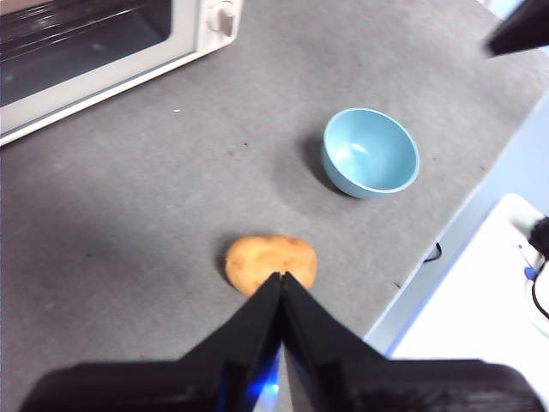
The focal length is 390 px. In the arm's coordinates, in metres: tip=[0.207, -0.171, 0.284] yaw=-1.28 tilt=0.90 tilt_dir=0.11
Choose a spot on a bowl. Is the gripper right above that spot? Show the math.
Bowl: at (370, 153)
Going straight down, the gripper lands at: (218, 388)
Error right in the picture ≈ 0.178 m
Error up in the picture ≈ 0.286 m
Picture right, in the arm's axes = (cos(yaw), sin(yaw)) = (cos(-1.28), sin(-1.28)) = (0.287, -0.958)
Picture up, in the arm's axes = (-sin(yaw), cos(yaw)) = (0.958, 0.287)
Move = error right × picture right + error up × picture up = 0.178 × (0.287, -0.958) + 0.286 × (0.958, 0.287) = (0.325, -0.088) m
Goal = tip + move = (0.207, -0.171) + (0.325, -0.088) = (0.532, -0.259) m
Length of the move = √(0.325² + (-0.088)²) = 0.337 m
Lined up (within 0.02 m)? 0.337 ≥ 0.02, so no
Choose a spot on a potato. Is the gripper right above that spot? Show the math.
Potato: at (270, 262)
Going straight down, the gripper lands at: (218, 388)
Error right in the picture ≈ 0.038 m
Error up in the picture ≈ 0.106 m
Picture right, in the arm's axes = (cos(yaw), sin(yaw)) = (cos(-1.28), sin(-1.28)) = (0.287, -0.958)
Picture up, in the arm's axes = (-sin(yaw), cos(yaw)) = (0.958, 0.287)
Move = error right × picture right + error up × picture up = 0.038 × (0.287, -0.958) + 0.106 × (0.958, 0.287) = (0.112, -0.006) m
Goal = tip + move = (0.207, -0.171) + (0.112, -0.006) = (0.319, -0.177) m
Length of the move = √(0.112² + (-0.006)²) = 0.112 m
Lined up (within 0.02 m)? 0.112 ≥ 0.02, so no
